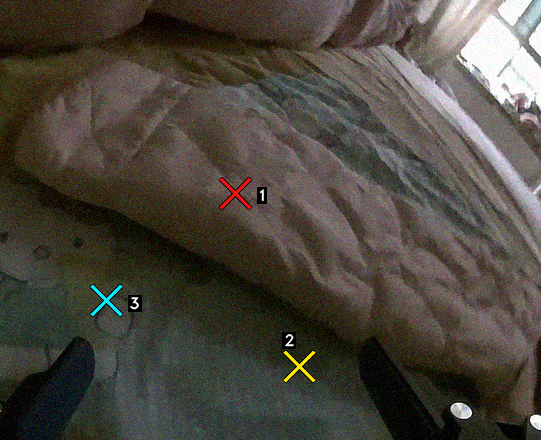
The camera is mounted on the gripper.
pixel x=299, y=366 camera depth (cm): 16
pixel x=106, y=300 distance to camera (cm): 13
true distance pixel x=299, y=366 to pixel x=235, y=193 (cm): 10
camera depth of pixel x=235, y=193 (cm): 17
